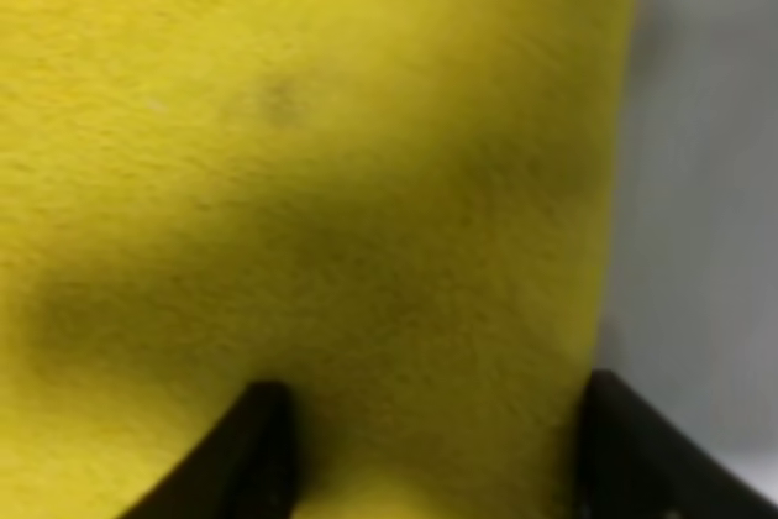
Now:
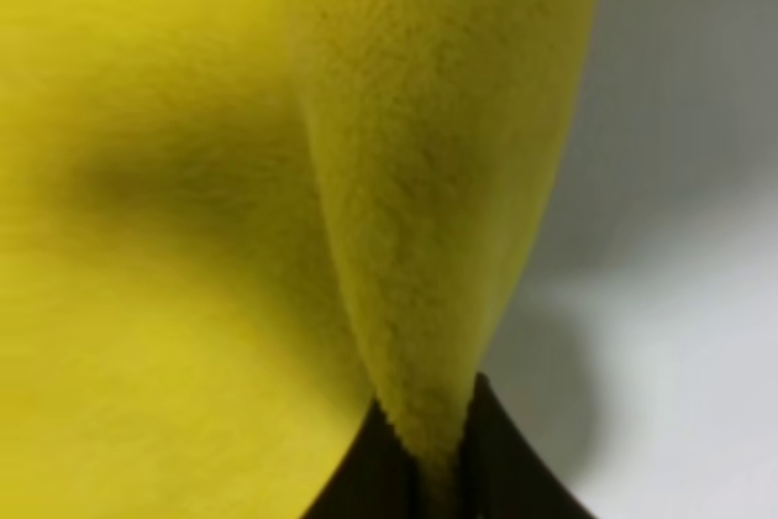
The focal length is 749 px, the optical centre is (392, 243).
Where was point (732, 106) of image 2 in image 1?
out of view
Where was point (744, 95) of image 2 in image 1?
out of view
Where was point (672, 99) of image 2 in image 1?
out of view
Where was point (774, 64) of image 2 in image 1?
out of view
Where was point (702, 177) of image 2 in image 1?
out of view
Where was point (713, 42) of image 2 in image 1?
out of view
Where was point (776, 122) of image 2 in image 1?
out of view
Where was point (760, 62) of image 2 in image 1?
out of view
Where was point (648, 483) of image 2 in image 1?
out of view
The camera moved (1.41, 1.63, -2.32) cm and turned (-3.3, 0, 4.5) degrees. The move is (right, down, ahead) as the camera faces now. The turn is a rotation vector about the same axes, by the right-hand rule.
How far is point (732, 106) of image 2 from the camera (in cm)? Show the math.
In image 1: out of view, so can't triangulate
Estimated depth ≈ 12.6 cm
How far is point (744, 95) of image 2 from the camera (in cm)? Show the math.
In image 1: out of view, so can't triangulate
Estimated depth ≈ 12.6 cm
